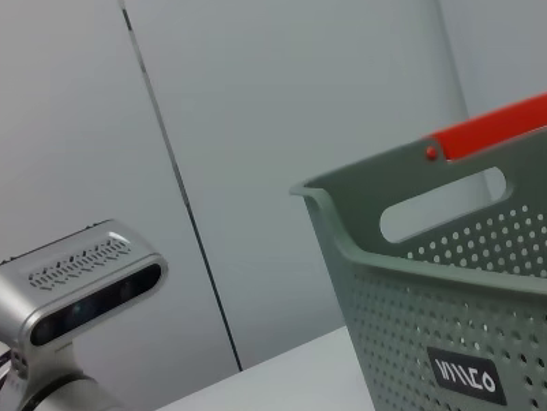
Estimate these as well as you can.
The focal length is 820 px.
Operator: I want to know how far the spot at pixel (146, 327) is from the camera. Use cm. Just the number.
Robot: 89
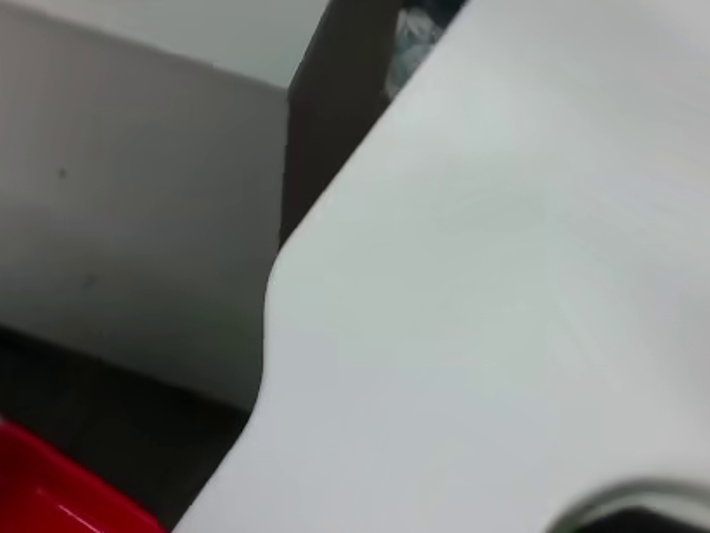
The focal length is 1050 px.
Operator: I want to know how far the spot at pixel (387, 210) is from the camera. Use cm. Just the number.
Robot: 33
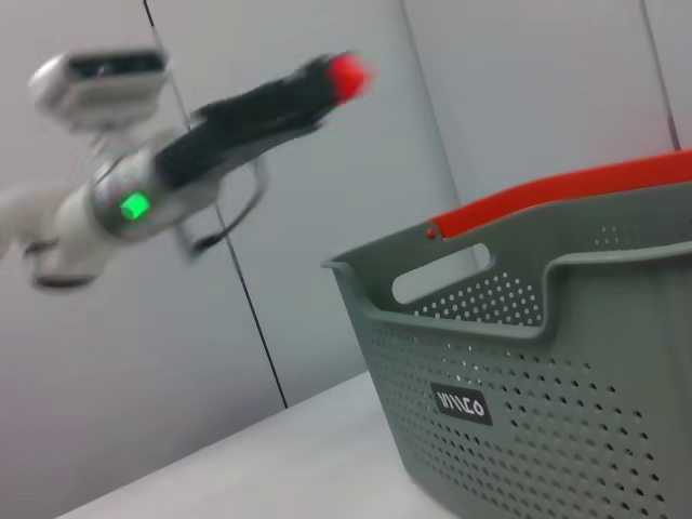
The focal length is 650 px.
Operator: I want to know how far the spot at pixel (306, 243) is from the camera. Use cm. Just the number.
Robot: 90
